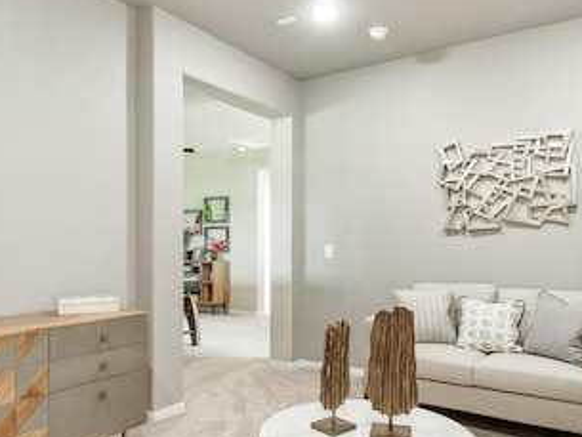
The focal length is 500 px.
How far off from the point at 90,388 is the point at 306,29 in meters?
2.85

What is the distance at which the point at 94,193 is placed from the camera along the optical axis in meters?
3.18

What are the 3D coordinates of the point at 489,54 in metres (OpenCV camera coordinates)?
(1.54, -1.26, 3.95)

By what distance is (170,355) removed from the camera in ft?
11.2

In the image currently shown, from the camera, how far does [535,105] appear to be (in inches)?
147

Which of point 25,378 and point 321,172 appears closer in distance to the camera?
point 25,378

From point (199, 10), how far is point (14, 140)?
5.01 ft

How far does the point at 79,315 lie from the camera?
8.99 feet

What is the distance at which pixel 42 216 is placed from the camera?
2.90 meters

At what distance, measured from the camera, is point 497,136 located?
3.86 meters

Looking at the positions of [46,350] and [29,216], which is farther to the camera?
[29,216]

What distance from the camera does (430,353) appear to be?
10.6ft

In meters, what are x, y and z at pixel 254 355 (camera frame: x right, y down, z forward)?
(-0.38, 1.47, 5.24)

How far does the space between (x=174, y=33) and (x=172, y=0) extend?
249 millimetres

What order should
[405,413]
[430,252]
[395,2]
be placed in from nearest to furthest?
[405,413] < [395,2] < [430,252]

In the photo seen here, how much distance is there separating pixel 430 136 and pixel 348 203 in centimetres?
93

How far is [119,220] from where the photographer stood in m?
3.31

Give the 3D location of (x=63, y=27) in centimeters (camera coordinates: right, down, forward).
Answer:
(-135, -113, 307)

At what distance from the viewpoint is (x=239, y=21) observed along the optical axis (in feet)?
12.1

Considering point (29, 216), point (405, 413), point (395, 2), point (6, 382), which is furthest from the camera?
point (395, 2)

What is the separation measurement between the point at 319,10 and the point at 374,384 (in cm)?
265

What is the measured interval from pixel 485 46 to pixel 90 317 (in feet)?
11.3
